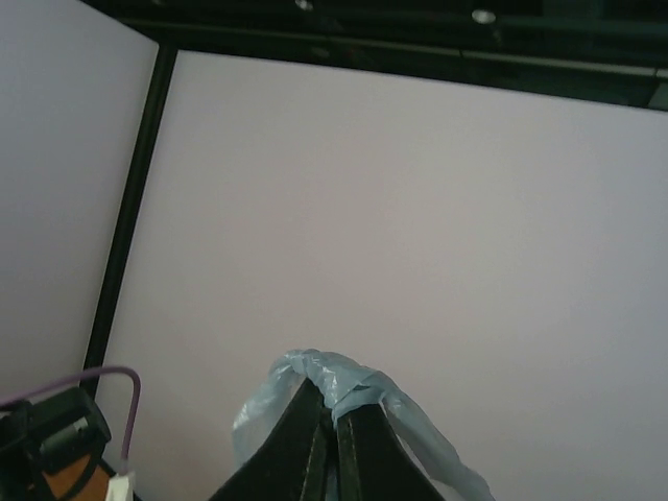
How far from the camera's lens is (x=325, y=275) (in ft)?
2.15

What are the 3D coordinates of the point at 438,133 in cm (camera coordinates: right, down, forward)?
(14.6, -16.0, 56.5)

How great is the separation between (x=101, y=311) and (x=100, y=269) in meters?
0.10

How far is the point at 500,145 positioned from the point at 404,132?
0.448ft

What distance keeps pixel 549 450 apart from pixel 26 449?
0.57 m

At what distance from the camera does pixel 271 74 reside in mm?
727

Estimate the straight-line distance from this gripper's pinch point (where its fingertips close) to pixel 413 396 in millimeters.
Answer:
522

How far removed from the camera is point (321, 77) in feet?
2.20

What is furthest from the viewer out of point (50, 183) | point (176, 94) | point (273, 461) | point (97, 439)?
point (176, 94)

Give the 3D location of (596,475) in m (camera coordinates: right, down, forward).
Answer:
(0.303, 0.262, 0.466)

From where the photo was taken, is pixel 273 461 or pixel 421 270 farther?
pixel 421 270

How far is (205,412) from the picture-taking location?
30.79 inches

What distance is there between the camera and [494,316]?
1.707 feet

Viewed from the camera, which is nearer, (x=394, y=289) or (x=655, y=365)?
(x=655, y=365)

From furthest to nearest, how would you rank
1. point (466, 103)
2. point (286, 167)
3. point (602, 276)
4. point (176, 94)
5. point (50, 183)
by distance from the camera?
1. point (176, 94)
2. point (50, 183)
3. point (286, 167)
4. point (466, 103)
5. point (602, 276)

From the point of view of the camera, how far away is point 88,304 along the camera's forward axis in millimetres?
924

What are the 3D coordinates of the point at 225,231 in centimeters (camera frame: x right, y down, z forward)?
(-20.3, -3.3, 77.1)

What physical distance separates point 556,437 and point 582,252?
0.736 feet

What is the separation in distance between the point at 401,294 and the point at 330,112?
0.31m

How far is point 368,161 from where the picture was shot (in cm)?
62.0

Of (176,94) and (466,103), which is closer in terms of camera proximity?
(466,103)

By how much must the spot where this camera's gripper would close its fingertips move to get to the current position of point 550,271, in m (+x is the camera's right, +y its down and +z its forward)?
(0.260, -0.004, 0.393)

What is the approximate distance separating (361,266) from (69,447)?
1.353 feet

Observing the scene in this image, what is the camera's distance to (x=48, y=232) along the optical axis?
0.81m

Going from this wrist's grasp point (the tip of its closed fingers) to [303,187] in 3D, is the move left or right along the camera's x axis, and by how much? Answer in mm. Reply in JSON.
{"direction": "left", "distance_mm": 52}

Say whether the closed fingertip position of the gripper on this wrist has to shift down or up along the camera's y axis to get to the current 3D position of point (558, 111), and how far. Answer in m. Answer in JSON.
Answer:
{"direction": "up", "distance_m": 0.199}

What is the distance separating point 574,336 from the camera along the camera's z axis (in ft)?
1.56
